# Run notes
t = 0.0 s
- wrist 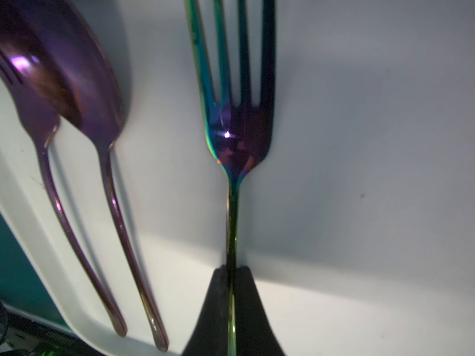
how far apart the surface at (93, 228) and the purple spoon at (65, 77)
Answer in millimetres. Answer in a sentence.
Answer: The distance from the surface at (93, 228) to the purple spoon at (65, 77) is 77 mm.
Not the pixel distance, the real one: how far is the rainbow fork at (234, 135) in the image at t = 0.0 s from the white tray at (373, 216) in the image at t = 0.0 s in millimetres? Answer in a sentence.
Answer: In the real scene, the rainbow fork at (234, 135) in the image at t = 0.0 s and the white tray at (373, 216) in the image at t = 0.0 s are separated by 56 mm, point to point.
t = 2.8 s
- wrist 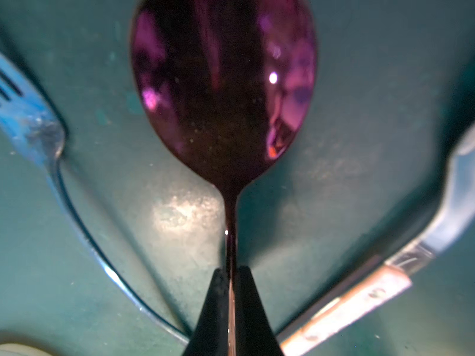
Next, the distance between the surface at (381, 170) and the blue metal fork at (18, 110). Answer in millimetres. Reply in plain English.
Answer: Straight-line distance, the surface at (381, 170) to the blue metal fork at (18, 110): 127 mm.
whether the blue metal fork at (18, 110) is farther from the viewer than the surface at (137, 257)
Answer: No
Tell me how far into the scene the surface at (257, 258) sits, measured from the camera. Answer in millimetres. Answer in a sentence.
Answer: From the viewpoint of this photo, the surface at (257, 258) is 95 mm away.
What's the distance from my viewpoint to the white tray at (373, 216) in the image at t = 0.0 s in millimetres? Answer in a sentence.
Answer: Relative to the camera, the white tray at (373, 216) in the image at t = 0.0 s sits at a depth of 74 mm.
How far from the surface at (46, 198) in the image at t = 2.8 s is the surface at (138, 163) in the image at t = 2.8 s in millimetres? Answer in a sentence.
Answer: The distance from the surface at (138, 163) in the image at t = 2.8 s to the surface at (46, 198) in the image at t = 2.8 s is 49 mm.
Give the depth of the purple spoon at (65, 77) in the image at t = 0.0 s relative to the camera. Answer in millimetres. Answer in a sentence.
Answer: Along the camera's viewing axis, the purple spoon at (65, 77) in the image at t = 0.0 s is 62 mm out.
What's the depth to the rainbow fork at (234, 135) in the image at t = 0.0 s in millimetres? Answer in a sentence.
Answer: The camera is separated from the rainbow fork at (234, 135) in the image at t = 0.0 s by 67 mm.
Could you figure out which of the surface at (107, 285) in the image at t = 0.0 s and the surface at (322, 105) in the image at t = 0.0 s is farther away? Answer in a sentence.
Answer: Out of the surface at (107, 285) in the image at t = 0.0 s and the surface at (322, 105) in the image at t = 0.0 s, the one further from the camera is the surface at (107, 285) in the image at t = 0.0 s.
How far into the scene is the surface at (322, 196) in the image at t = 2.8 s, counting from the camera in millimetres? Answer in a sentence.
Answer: The camera sees the surface at (322, 196) in the image at t = 2.8 s at a depth of 78 mm.
